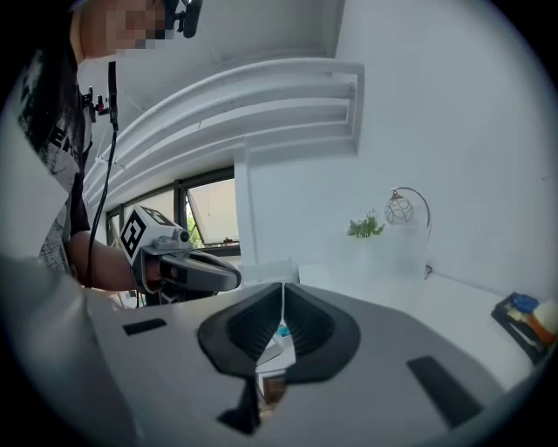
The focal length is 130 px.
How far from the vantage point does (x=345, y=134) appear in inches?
38.51

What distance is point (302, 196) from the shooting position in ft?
3.24

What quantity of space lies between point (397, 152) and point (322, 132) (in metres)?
0.69

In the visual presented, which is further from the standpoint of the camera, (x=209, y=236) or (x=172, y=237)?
(x=209, y=236)

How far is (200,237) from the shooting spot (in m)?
1.66

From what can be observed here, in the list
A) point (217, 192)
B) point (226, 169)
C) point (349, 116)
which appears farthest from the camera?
point (217, 192)

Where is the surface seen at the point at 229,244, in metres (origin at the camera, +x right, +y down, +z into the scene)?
(-0.675, 0.298, 1.617)

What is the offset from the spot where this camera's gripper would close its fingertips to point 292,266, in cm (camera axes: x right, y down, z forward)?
(7.9, 26.4, 77.3)

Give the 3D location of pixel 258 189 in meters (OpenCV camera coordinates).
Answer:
(-0.189, -0.249, 1.028)

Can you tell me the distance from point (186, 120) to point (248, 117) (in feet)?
1.75

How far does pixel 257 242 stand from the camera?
1002mm

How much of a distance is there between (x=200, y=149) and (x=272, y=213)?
97.4cm

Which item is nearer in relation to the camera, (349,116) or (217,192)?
(349,116)

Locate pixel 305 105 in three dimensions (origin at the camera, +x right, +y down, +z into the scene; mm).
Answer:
(196, -965, 879)

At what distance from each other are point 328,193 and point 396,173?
1.602ft

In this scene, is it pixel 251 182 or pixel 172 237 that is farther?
pixel 251 182

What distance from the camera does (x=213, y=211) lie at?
1.55 m

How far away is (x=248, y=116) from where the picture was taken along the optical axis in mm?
945

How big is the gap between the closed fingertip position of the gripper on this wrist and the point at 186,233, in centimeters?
17.8

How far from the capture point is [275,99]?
779 mm

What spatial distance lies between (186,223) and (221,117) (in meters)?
1.26

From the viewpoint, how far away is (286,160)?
1.02 m

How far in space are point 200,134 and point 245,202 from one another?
2.858ft

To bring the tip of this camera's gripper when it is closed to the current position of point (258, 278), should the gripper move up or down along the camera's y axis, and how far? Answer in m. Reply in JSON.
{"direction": "down", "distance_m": 0.350}

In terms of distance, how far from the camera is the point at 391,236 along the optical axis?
486mm

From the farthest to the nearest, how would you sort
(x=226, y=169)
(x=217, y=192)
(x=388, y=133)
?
(x=217, y=192) > (x=226, y=169) > (x=388, y=133)

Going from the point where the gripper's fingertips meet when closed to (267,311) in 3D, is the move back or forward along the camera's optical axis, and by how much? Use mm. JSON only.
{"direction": "back", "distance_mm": 28}
